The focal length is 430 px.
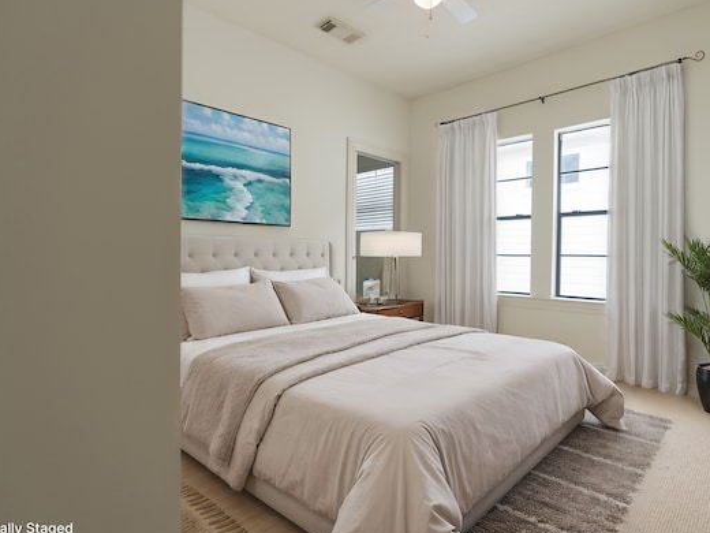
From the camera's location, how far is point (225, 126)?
3.61 m

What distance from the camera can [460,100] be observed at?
15.5 ft

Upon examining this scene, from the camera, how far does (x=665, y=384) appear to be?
325 centimetres

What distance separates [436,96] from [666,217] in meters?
2.81

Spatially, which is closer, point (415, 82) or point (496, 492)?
point (496, 492)

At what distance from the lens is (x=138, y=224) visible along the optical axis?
445 millimetres

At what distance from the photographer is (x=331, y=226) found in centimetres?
441

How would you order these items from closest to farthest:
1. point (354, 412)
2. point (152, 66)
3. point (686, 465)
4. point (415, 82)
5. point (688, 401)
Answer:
point (152, 66)
point (354, 412)
point (686, 465)
point (688, 401)
point (415, 82)

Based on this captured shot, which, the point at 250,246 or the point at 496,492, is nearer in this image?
the point at 496,492

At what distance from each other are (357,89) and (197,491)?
401cm

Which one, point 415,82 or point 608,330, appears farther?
point 415,82

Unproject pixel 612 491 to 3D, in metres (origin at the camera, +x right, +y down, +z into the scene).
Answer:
(1.20, 1.04, 1.91)

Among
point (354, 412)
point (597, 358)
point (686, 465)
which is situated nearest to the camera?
point (354, 412)

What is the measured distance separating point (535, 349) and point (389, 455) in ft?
4.50

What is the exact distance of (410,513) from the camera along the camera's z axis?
4.30ft

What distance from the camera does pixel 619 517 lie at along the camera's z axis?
1.72m

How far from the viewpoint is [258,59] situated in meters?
3.85

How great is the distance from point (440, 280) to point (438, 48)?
238 cm

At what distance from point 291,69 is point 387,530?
391cm

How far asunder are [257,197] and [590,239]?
3.08m

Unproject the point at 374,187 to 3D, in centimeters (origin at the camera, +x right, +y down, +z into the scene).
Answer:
(27, -101, 548)

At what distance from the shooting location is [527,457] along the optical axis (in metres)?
2.00

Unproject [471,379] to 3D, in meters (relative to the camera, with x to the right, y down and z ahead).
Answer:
(0.53, 0.50, 1.88)
